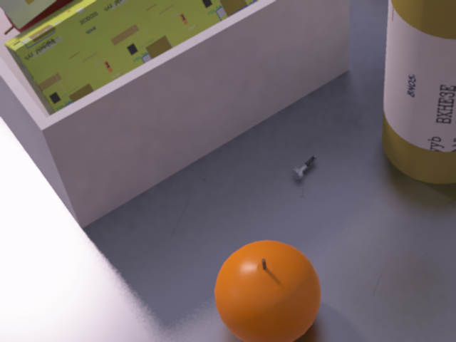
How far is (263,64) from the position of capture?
2.396 ft

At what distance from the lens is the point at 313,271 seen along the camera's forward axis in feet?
2.078

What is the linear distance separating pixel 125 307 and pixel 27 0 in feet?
0.794

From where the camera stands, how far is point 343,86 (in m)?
0.792

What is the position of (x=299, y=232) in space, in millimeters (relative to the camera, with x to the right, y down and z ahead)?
(53, 46, 711)

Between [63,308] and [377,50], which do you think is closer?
[63,308]

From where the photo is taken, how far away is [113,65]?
707 millimetres

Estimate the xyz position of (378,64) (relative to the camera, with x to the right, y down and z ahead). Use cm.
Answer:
(12.7, -8.9, 80.3)

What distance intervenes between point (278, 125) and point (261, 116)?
15 millimetres

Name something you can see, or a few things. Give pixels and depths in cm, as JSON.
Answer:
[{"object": "box", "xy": [106, 42], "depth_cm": 70.2}]

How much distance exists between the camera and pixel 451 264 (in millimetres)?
683

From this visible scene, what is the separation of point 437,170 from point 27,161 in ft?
1.069

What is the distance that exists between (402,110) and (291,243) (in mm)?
126

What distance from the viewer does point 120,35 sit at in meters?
0.704

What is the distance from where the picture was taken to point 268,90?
756 millimetres

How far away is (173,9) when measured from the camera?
714 millimetres

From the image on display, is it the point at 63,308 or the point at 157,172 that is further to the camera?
the point at 157,172

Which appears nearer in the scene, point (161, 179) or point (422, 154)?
point (422, 154)
